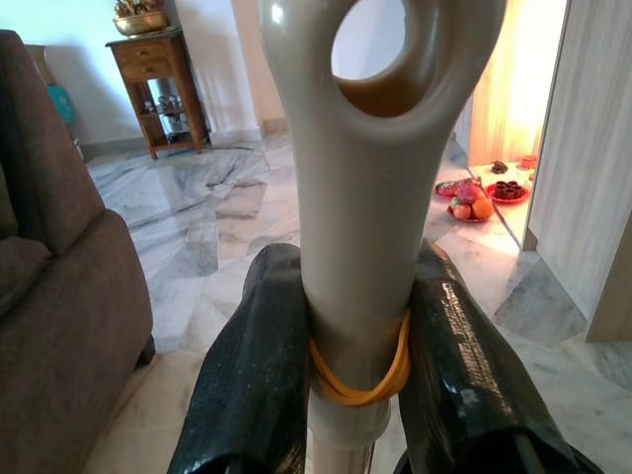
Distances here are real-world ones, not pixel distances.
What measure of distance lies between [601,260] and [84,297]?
110.2 centimetres

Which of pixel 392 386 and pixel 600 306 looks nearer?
pixel 392 386

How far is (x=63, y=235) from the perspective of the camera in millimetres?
819

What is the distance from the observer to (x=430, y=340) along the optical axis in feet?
0.213

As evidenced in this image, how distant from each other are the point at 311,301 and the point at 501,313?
1128mm

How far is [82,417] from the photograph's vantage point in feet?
2.620

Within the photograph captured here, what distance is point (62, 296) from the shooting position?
2.593 ft

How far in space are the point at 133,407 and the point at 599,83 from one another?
128.3 centimetres

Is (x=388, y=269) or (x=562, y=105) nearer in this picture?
(x=388, y=269)

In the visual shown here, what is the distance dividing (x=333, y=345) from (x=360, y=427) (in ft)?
0.104

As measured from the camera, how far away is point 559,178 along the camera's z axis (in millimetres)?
1026

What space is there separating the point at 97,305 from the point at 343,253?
36.44 inches

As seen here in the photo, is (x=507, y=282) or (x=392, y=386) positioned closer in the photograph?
(x=392, y=386)

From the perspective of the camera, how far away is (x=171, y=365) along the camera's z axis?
3.539 ft

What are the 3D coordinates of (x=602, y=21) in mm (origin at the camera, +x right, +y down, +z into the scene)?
(574, -437, 816)

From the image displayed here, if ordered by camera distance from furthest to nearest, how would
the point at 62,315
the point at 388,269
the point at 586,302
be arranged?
the point at 586,302, the point at 62,315, the point at 388,269

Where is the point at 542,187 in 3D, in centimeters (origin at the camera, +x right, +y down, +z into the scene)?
(62.3, -13.8, 112.0)

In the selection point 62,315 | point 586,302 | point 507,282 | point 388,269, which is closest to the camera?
point 388,269

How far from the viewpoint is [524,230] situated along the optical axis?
49.07 inches

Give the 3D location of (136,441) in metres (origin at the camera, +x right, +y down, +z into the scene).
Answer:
(-0.412, 0.461, 0.898)

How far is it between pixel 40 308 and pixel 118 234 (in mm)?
219

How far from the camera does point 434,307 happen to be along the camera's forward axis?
6.8 centimetres

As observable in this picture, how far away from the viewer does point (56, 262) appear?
0.798 meters
